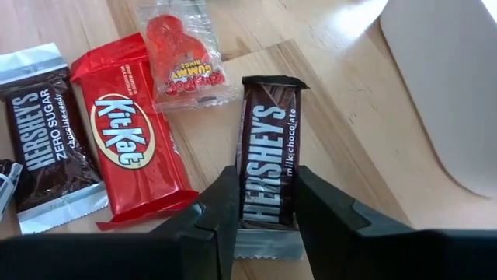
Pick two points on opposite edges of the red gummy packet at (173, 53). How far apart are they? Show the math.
Physical span ≈ 3.3 cm
Edge pixels: (149, 59), (218, 44)
Span in pixels = √((218 − 149)² + (59 − 44)²) = 71 px
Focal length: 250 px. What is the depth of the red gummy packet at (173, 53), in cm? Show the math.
Depth = focal length × physical span ÷ span in pixels = 250 × 3.3 ÷ 71 = 11.6 cm
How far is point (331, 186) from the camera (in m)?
0.086
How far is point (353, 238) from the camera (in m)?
0.058
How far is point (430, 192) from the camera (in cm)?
12.0
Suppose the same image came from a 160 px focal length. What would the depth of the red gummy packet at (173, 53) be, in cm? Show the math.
Depth = focal length × physical span ÷ span in pixels = 160 × 3.3 ÷ 71 = 7.4 cm
